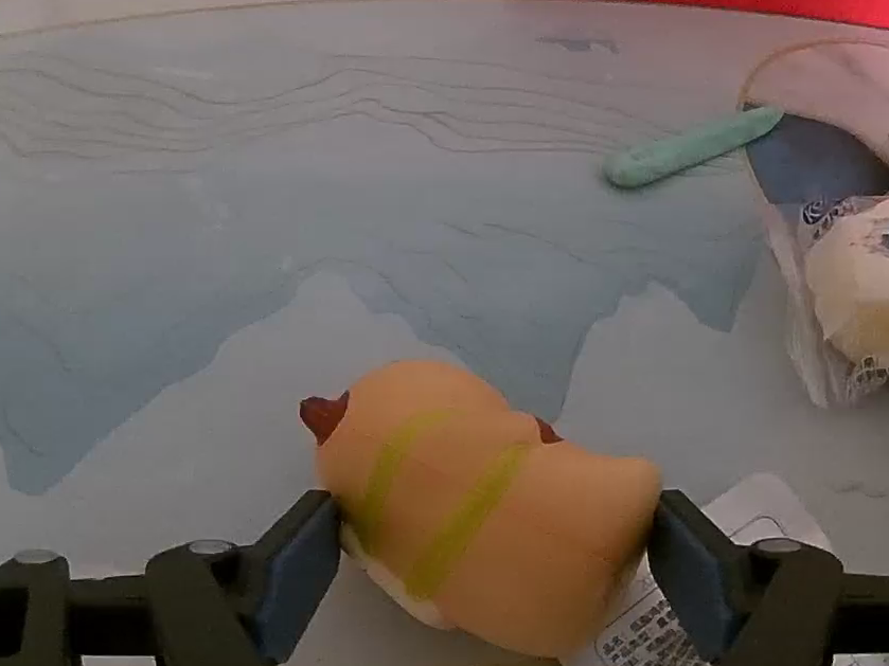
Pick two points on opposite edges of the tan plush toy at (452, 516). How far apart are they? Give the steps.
Real size: about 4.3 cm
Opposite edges: (407, 609), (508, 404)
Apparent size = sqrt((508 - 407)^2 + (609 - 404)^2) = 229 px
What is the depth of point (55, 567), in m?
0.085
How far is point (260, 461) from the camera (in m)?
0.190
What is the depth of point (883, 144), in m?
0.311
